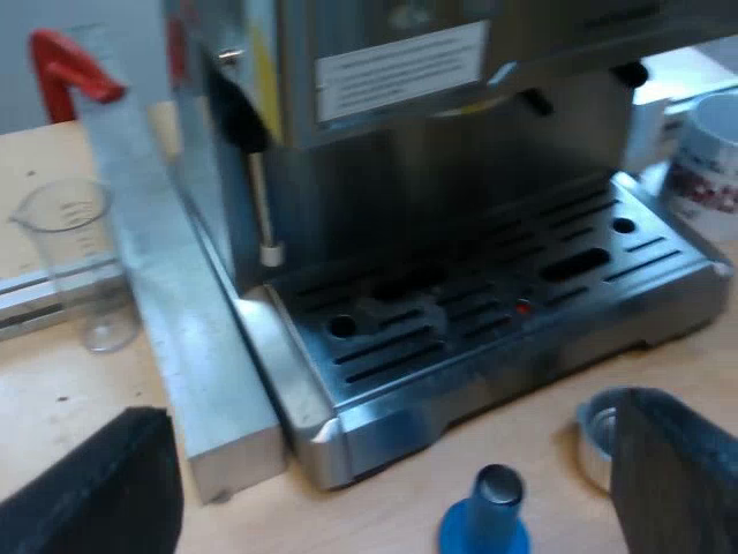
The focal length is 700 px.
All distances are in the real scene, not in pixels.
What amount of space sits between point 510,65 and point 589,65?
0.150 feet

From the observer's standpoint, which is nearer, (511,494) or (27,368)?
(511,494)

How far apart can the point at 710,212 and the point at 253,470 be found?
0.407 m

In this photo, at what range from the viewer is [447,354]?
421 mm

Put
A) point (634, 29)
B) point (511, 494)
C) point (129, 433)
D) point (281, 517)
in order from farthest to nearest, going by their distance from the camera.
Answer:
1. point (281, 517)
2. point (511, 494)
3. point (634, 29)
4. point (129, 433)

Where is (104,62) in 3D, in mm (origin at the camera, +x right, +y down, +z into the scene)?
(-267, -226, 689)

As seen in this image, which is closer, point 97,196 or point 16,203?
point 97,196

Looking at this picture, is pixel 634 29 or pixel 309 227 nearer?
pixel 634 29

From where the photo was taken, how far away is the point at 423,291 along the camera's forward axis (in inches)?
18.08

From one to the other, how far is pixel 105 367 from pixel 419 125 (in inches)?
10.56

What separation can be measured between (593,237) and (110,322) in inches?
13.44

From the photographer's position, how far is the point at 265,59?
25.9cm

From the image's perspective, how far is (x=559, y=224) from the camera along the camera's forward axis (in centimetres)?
50.9

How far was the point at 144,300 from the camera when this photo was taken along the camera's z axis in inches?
18.06

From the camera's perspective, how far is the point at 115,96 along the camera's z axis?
64.4 centimetres

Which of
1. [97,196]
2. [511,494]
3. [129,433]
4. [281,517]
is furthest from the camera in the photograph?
[97,196]

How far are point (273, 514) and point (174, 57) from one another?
0.278 meters

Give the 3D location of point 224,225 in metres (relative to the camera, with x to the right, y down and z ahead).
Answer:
(-0.094, -0.042, 0.427)

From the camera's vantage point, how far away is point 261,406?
0.400 m

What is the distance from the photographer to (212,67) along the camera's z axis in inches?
14.19

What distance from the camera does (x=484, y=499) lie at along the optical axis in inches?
13.47

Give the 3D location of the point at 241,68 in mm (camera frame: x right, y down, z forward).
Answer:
(-58, -95, 297)

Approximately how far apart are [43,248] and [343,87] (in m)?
0.254
